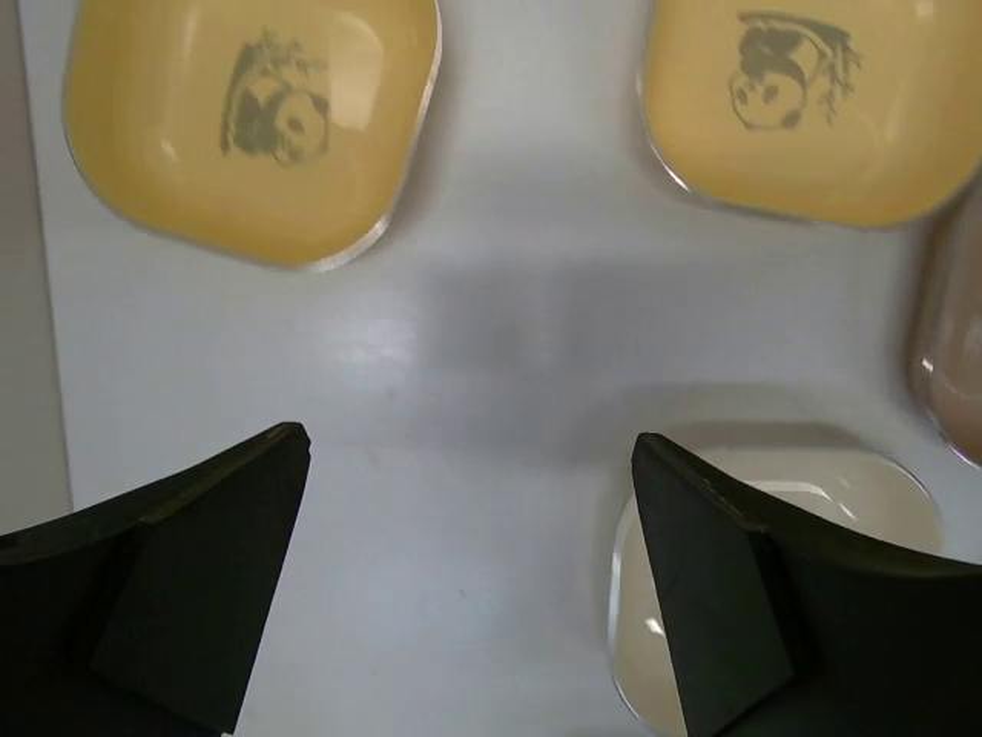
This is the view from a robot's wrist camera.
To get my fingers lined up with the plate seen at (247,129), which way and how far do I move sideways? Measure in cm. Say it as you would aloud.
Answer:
Left by eleven centimetres
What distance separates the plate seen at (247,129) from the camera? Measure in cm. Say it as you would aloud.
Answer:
Twenty-seven centimetres
